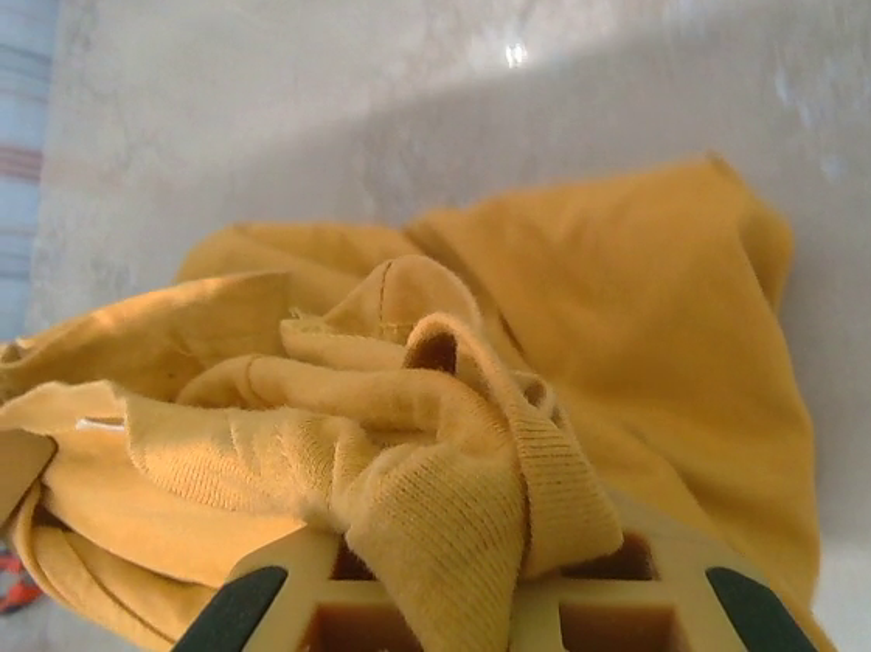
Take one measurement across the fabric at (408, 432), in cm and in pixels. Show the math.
Real size ≈ 21.8 cm
Edge pixels: (51, 462), (802, 400)
Apparent size = √((802 - 51)² + (462 - 400)²) = 754 px
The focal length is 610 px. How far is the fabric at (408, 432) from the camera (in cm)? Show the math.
Distance from the camera = focal length × real size / apparent size = 610 × 21.8 / 754 = 17.6 cm
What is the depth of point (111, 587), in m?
0.17
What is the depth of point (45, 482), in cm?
18.3
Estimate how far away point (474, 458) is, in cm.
6.8
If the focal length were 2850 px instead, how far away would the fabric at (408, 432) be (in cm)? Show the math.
Distance from the camera = focal length × real size / apparent size = 2850 × 21.8 / 754 = 82.4 cm
